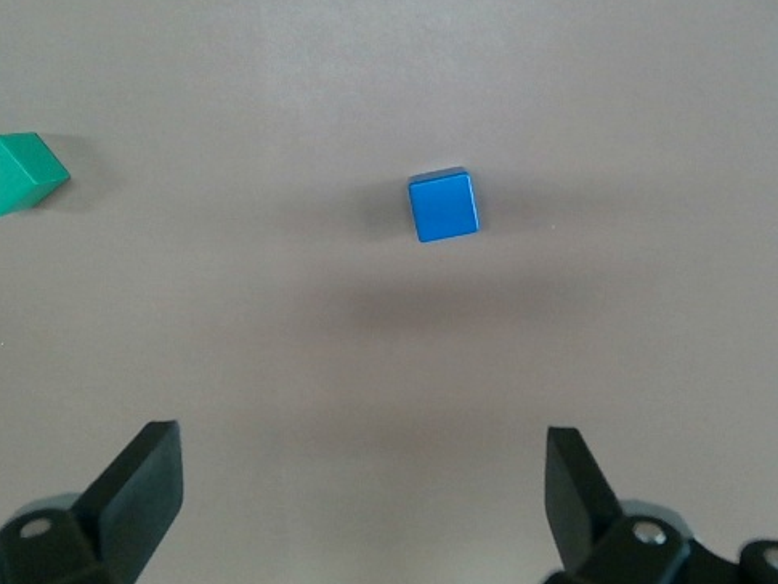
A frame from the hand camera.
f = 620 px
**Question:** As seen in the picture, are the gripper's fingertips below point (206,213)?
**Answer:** yes

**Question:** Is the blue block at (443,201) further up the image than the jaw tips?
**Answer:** yes

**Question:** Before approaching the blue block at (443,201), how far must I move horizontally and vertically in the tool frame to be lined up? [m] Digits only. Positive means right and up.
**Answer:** +0.041, +0.030

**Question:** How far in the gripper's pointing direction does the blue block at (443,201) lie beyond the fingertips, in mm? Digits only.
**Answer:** 339

